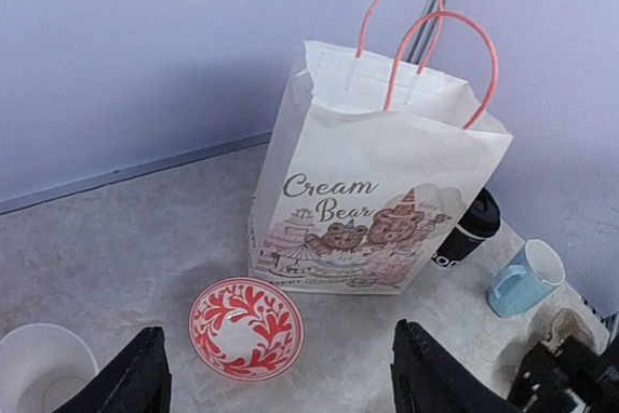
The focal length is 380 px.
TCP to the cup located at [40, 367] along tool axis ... 82 millimetres
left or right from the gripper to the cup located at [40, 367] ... Left
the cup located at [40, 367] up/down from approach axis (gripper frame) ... Down: 181 millimetres
